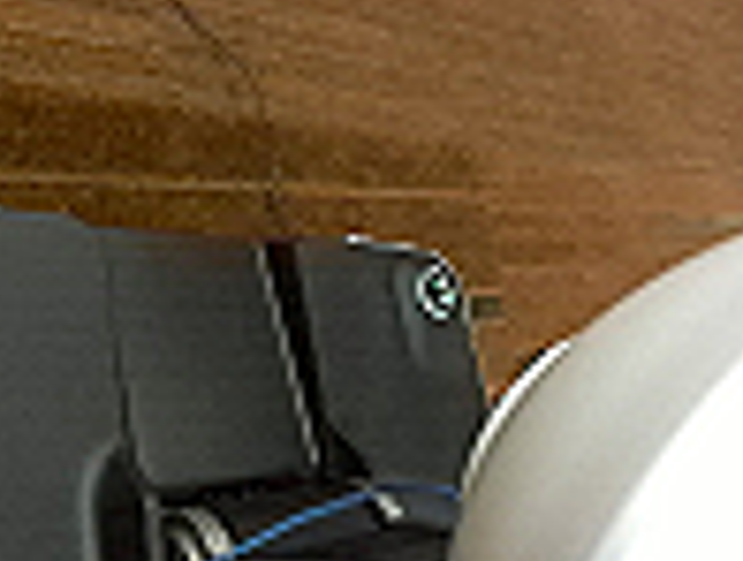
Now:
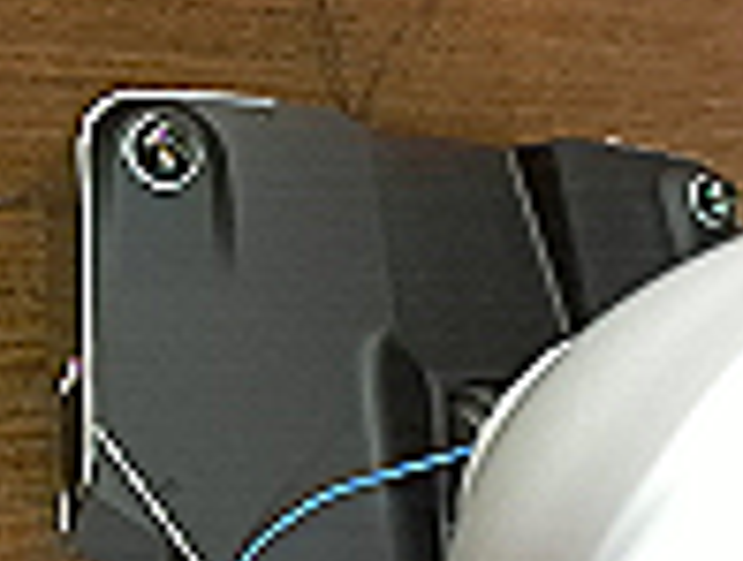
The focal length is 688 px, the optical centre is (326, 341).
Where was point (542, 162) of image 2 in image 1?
[285, 261]
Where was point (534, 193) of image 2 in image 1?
[280, 288]
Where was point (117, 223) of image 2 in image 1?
out of view
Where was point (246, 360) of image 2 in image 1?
out of view
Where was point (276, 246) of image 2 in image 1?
out of view
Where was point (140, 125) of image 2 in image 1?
out of view
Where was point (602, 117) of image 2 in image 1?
[365, 193]
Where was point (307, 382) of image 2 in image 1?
[16, 514]
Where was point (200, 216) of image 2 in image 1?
out of view
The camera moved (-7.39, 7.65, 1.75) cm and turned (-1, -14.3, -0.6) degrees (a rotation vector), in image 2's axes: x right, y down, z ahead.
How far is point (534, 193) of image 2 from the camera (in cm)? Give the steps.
In image 1: (280, 288)
Lens distortion: small
Corrected for the turn = (280, 288) rotated by (1, 14.3, 0.6) degrees = (454, 275)
Disparity in y = 275 − 193 = 82 px
Pixels from centre = 275 − 341 = -66 px
Depth = (focal length × move down − pixels from centre × move ahead) ÷ disparity = (688 × 7.65 − (-66) × 1.75) ÷ 82 = (5263.2 − (-115.5)) ÷ 82 = 5378.7 ÷ 82 = 65.6 cm
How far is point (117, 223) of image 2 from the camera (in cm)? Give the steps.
In image 1: out of view, so can't triangulate
Depth ≈ 47.1 cm
